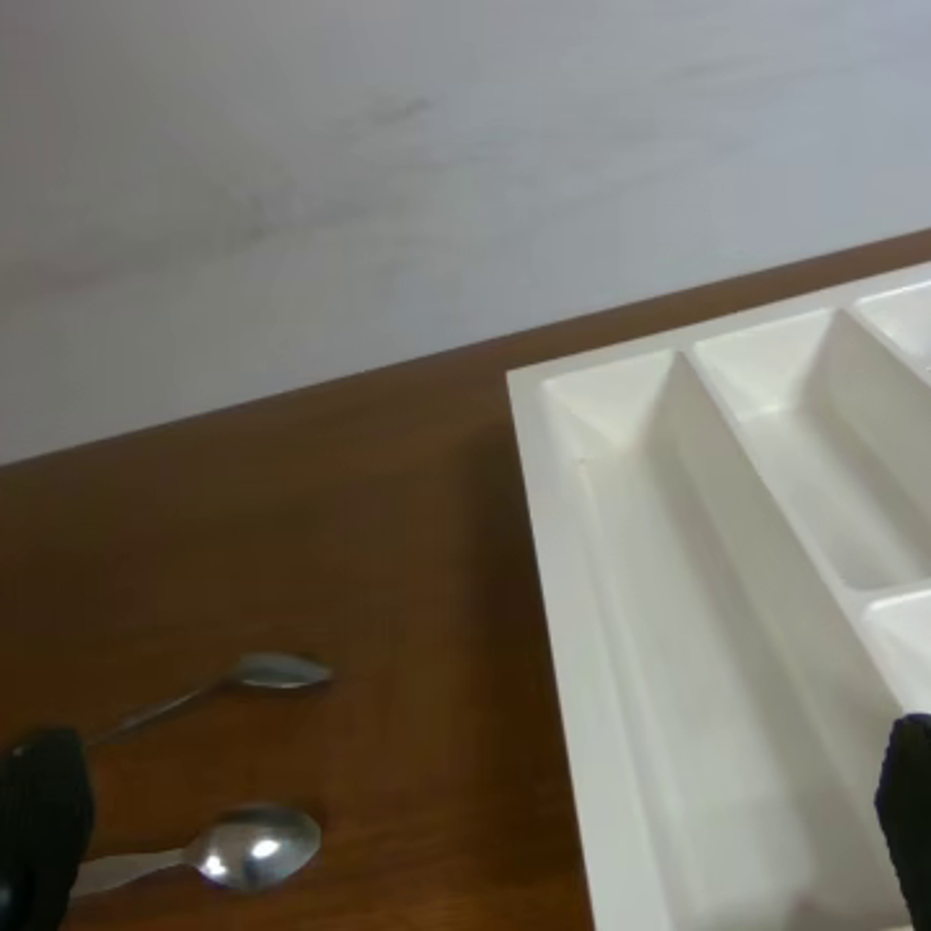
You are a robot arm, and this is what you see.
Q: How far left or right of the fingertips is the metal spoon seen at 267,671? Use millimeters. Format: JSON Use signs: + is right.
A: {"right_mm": -96}
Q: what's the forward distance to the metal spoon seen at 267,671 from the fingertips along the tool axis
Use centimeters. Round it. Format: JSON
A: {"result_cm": 22}
